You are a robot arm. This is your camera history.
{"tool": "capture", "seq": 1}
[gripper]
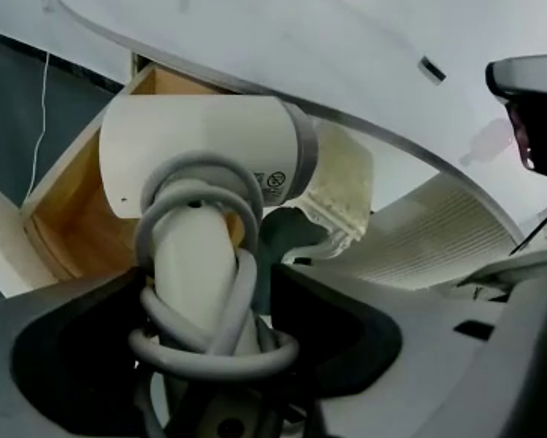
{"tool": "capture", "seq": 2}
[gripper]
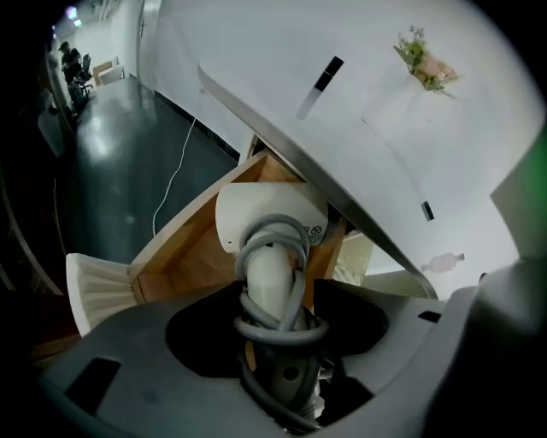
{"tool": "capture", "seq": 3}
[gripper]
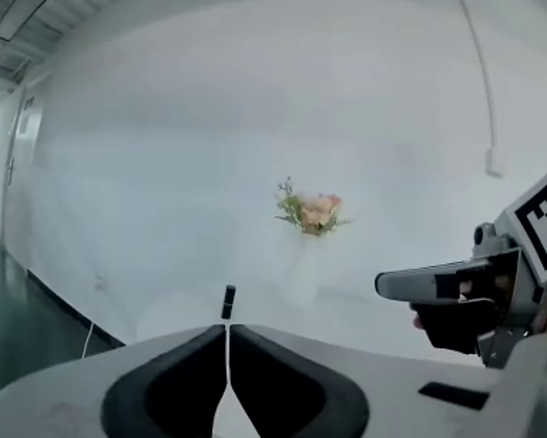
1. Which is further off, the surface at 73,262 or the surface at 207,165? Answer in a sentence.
The more distant is the surface at 73,262.
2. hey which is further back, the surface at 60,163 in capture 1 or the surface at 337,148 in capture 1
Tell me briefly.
The surface at 337,148 in capture 1, by depth.
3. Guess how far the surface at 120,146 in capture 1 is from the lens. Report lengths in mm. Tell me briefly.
77 mm, roughly.
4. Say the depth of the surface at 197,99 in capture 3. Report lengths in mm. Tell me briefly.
855 mm.
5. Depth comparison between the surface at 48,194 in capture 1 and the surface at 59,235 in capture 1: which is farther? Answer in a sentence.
The surface at 59,235 in capture 1 is farther.
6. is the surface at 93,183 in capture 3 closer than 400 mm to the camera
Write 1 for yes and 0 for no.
0
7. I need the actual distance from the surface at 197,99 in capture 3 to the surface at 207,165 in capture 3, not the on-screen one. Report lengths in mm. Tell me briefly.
Approximately 324 mm.
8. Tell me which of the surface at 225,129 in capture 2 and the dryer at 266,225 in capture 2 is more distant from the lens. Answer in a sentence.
The surface at 225,129 in capture 2 is farther.
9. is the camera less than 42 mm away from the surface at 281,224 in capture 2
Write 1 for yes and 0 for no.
0
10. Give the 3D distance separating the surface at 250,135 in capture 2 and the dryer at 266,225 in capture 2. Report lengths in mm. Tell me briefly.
Just about 169 mm.
